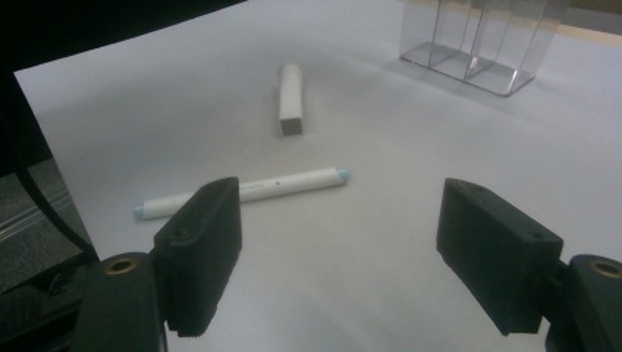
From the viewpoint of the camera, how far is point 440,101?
29.4 centimetres

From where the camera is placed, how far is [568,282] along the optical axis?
6.4cm

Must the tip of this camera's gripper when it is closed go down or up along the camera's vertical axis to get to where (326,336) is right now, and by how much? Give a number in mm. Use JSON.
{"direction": "down", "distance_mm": 73}

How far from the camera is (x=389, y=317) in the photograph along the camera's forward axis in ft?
0.529

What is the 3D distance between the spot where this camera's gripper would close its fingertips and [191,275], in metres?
0.058

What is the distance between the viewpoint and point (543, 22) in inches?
9.74

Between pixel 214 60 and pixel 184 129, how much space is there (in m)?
0.140

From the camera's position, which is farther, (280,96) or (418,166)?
(280,96)

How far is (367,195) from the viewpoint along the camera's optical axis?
0.723ft

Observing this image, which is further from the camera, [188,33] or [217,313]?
[188,33]

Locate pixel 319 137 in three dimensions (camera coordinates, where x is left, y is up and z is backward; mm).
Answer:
(-7, 33, -270)

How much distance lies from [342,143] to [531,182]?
0.137 meters

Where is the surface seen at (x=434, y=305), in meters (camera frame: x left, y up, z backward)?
(-0.064, -0.067, -0.164)

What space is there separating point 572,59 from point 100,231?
1.516 ft

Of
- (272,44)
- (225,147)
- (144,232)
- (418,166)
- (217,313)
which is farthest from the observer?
(272,44)

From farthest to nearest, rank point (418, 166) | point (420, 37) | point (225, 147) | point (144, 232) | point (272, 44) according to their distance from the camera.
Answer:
point (272, 44) > point (420, 37) > point (225, 147) > point (418, 166) > point (144, 232)

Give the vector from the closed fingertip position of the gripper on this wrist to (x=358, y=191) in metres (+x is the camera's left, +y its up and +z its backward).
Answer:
(-0.025, -0.004, -0.112)

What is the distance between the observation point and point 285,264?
187mm

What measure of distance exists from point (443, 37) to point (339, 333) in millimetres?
282

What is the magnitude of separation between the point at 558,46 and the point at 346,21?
25.9cm

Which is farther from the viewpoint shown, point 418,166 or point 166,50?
point 166,50

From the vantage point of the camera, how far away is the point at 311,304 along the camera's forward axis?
0.555ft

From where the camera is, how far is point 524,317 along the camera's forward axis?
72 mm

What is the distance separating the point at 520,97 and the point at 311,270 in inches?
9.91

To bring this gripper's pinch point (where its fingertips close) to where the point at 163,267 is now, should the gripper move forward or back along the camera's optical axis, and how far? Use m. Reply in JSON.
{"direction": "back", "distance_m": 0.046}

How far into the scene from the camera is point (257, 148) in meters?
0.266

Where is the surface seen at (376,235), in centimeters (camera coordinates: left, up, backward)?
(-4.0, -3.7, -19.7)
